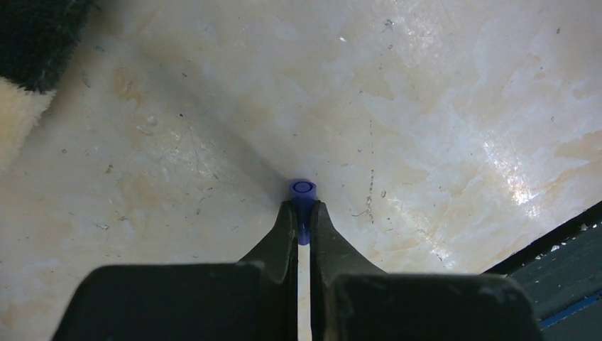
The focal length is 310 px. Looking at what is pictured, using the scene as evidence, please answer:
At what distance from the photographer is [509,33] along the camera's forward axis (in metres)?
0.123

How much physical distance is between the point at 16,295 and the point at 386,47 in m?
0.223

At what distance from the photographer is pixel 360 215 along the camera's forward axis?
158 millimetres

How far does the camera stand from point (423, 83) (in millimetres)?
129

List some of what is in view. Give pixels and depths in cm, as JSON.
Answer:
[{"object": "small purple pen cap", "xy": [302, 190], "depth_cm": 14.1}]

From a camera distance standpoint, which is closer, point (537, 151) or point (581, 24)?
point (581, 24)

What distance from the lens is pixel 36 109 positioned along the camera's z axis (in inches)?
3.69

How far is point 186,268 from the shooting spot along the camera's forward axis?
1.32 inches

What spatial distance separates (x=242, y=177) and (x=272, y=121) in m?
0.030

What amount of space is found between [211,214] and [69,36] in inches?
3.61

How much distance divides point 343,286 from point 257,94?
102 millimetres

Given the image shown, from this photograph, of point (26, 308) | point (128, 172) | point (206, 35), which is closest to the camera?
point (206, 35)

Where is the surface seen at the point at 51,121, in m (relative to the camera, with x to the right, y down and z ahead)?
(-0.102, -0.020, 0.122)

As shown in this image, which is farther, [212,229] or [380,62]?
[212,229]

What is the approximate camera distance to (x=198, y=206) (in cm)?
14.7

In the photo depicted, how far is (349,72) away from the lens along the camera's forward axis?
12.4cm

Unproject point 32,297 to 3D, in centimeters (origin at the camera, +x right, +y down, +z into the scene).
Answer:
(-14.8, 6.8, 16.4)

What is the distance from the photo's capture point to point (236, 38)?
0.115 metres
